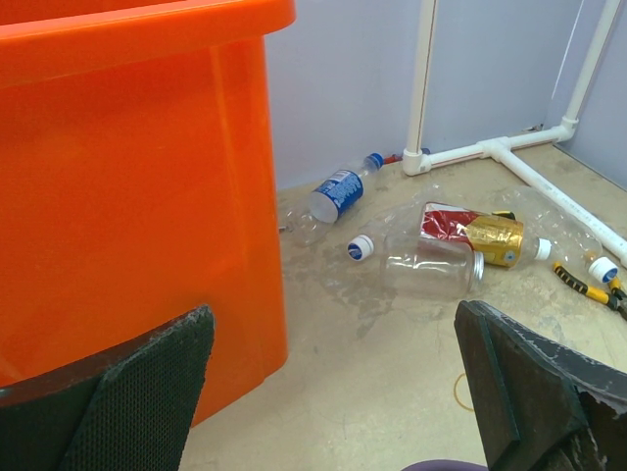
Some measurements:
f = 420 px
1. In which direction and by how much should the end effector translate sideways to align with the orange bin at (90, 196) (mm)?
Looks like 145 millimeters to the left.
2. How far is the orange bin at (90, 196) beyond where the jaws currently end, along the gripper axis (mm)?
Something like 92 millimeters.
